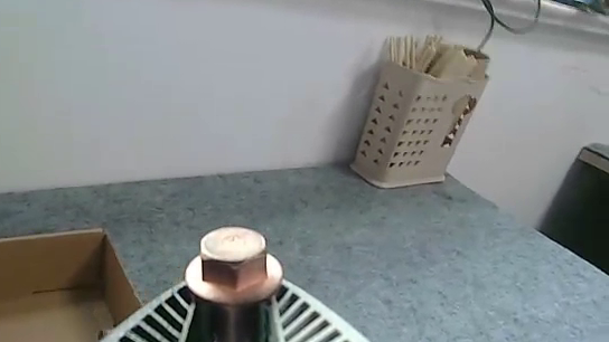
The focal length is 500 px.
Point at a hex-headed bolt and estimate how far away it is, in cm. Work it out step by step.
Position in the image: (233, 253)
Endpoints: (200, 258), (265, 258)
Size in the image = 265 − 200 = 65 px
True size ≈ 1.4 cm
Depth = focal length × true size ÷ size in the image = 500 × 1.4 ÷ 65 = 10.8 cm
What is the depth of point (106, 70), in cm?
47.1
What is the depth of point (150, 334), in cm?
10.2
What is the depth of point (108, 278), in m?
0.381
